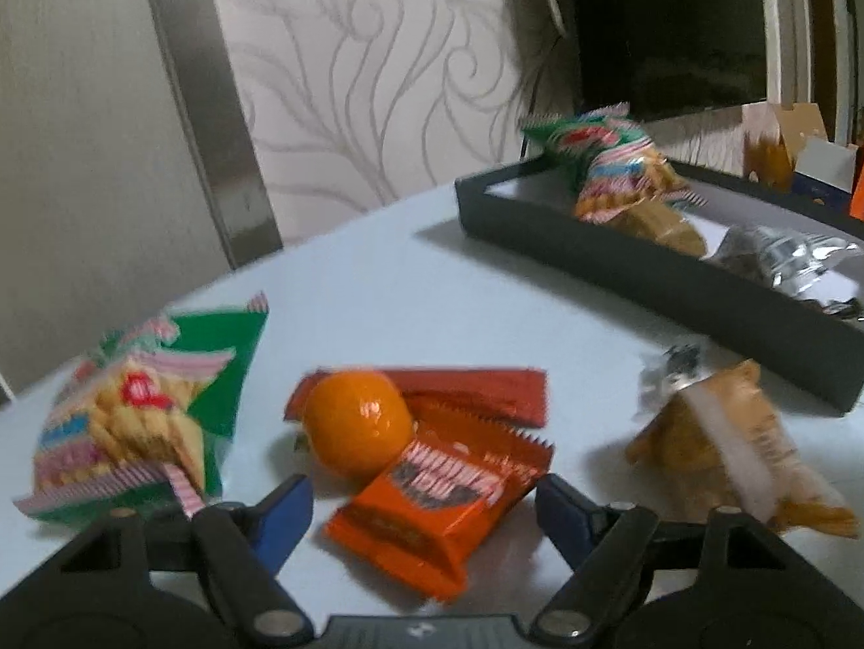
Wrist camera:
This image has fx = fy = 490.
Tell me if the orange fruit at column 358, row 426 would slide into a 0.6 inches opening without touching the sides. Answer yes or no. No.
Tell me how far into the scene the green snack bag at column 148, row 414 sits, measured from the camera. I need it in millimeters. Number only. 149
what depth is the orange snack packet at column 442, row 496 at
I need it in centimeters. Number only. 14.8
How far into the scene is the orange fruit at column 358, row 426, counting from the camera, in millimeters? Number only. 164
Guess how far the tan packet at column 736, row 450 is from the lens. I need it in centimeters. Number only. 12.2
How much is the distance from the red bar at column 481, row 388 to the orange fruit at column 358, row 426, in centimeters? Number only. 6.1
